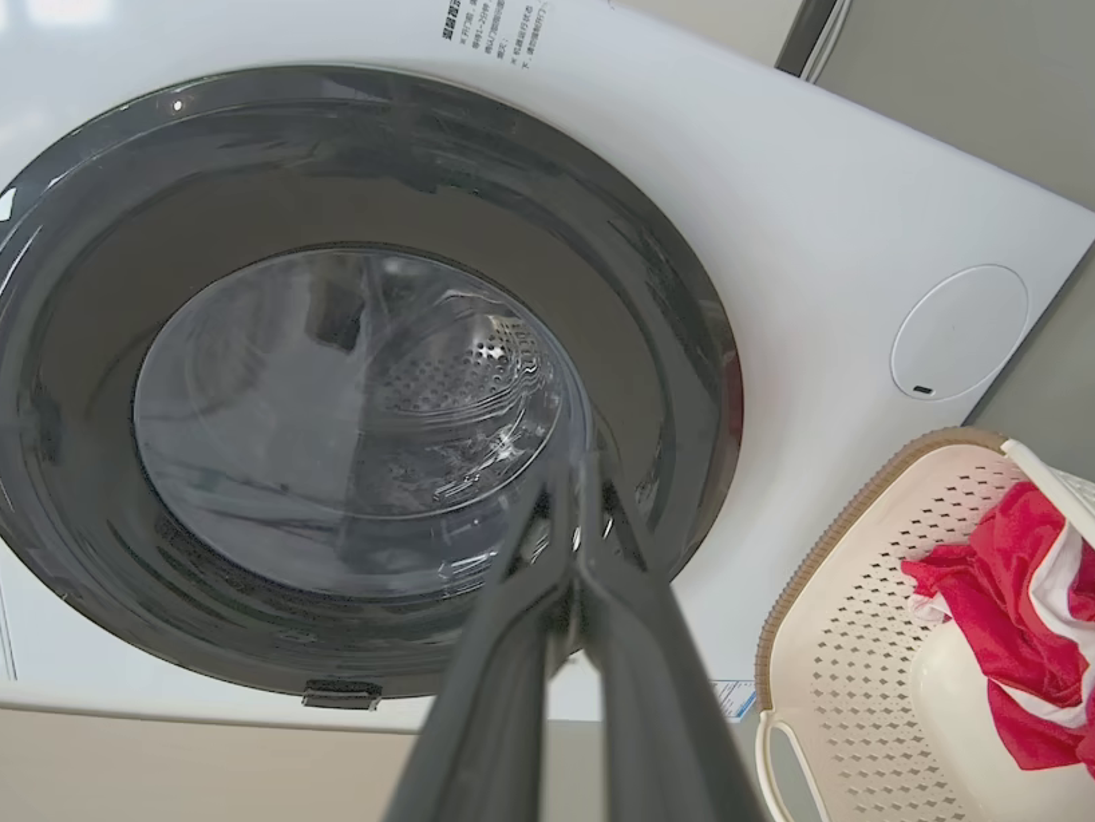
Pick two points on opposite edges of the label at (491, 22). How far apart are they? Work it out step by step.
Physical size: about 5.0 cm
Edges: (446, 9), (541, 36)
Size in the image = sqrt((541 - 446)^2 + (36 - 9)^2) = 99 px
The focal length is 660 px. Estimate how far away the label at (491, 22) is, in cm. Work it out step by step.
Distance from the camera = focal length * physical size / size in the image = 660 * 5.0 / 99 = 33.3 cm
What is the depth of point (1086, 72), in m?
0.52
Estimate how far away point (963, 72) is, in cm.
65.6
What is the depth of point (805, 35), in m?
0.85
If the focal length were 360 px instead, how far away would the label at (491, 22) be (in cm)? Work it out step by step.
Distance from the camera = focal length * physical size / size in the image = 360 * 5.0 / 99 = 18.2 cm
